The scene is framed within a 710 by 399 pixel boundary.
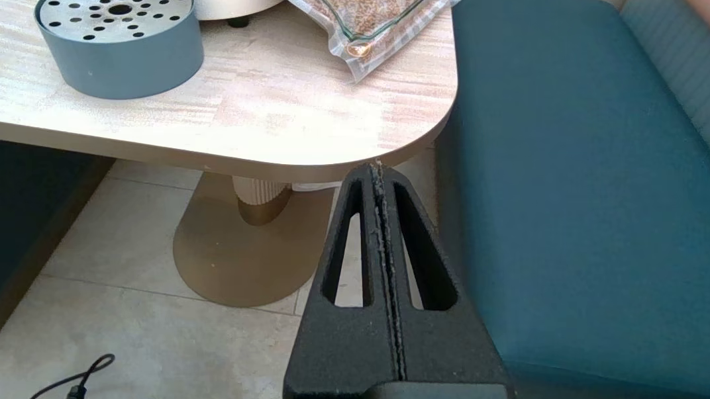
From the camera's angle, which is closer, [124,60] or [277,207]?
[124,60]

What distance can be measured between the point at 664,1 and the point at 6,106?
1471 millimetres

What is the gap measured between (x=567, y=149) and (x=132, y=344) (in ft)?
3.287

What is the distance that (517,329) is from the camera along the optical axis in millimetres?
577

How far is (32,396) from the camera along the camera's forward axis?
0.842 meters

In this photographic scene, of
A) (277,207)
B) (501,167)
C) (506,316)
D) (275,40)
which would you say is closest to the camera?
(275,40)

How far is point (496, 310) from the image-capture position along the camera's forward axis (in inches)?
23.59

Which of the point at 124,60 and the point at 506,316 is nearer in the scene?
the point at 124,60

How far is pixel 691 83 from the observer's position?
1.048 meters

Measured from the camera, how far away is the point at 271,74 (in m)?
0.375

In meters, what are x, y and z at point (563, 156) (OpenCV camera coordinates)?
(0.386, -0.080, 0.809)

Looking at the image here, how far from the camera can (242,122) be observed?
0.331 m

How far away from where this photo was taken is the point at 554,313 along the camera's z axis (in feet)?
1.958

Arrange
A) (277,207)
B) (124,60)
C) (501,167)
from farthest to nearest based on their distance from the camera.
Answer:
1. (277,207)
2. (501,167)
3. (124,60)

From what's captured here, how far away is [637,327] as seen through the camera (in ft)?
1.956

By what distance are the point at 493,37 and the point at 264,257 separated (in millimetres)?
819

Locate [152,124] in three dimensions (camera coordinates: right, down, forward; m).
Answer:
(-0.156, -0.057, 0.318)

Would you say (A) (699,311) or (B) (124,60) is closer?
(B) (124,60)

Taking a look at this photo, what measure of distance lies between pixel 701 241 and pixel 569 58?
524mm

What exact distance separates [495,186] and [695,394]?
1.245 feet

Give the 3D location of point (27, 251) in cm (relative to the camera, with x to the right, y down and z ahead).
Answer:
(-73.1, 11.5, 90.5)

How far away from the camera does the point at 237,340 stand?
3.186 ft

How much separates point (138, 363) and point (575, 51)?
4.126ft
